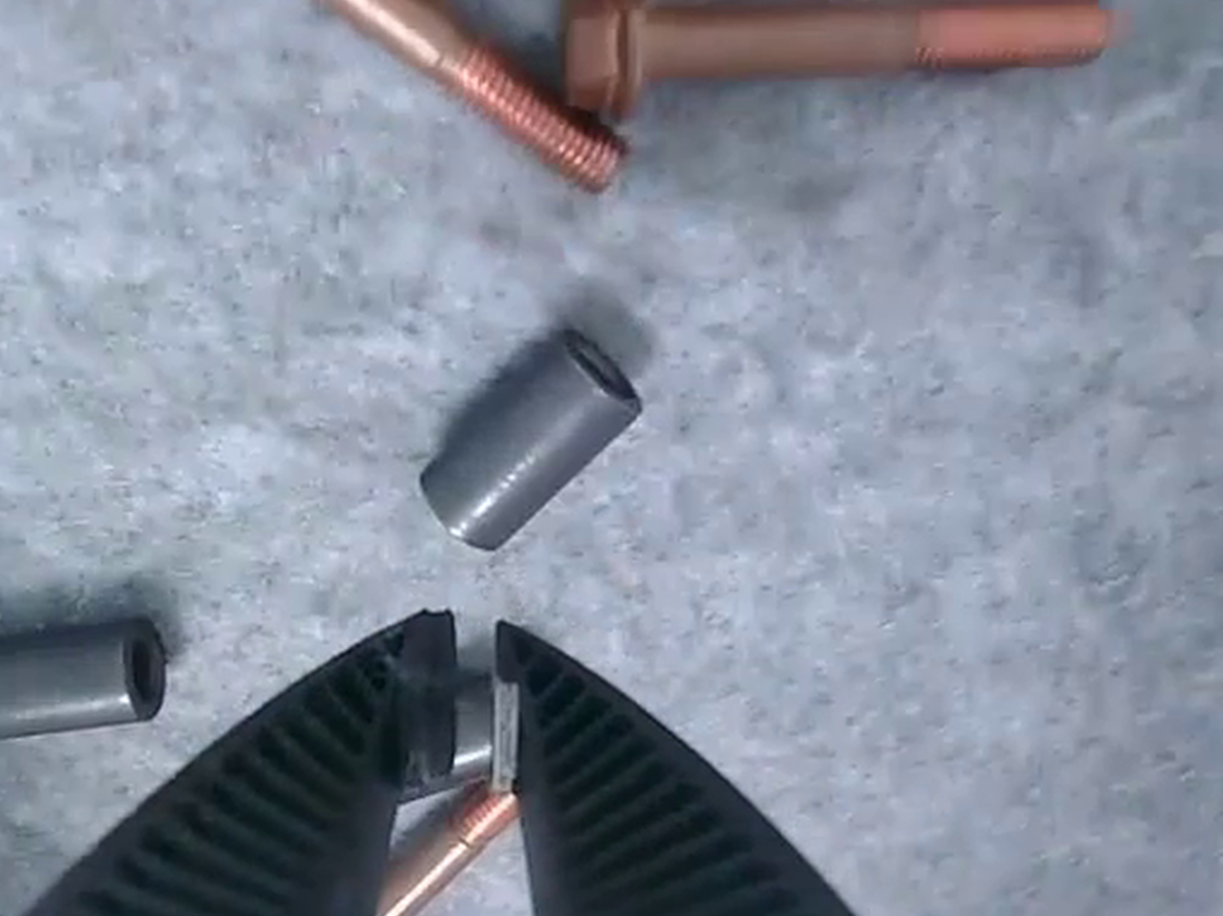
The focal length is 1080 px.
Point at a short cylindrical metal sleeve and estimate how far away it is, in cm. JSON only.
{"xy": [58, 676], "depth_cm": 18.6}
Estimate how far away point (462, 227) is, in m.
0.168
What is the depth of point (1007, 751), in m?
0.214
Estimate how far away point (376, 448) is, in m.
0.184
